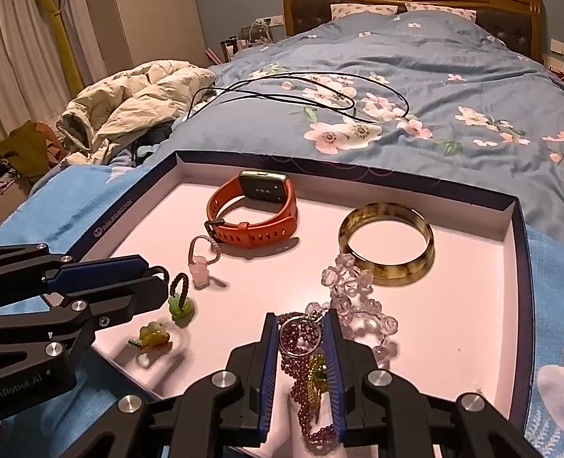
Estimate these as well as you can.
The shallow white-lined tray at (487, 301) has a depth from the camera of 0.145 m.
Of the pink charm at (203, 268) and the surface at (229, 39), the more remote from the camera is the surface at (229, 39).
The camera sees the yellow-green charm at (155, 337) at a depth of 0.157 m.
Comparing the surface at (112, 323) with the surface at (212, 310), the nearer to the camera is the surface at (112, 323).
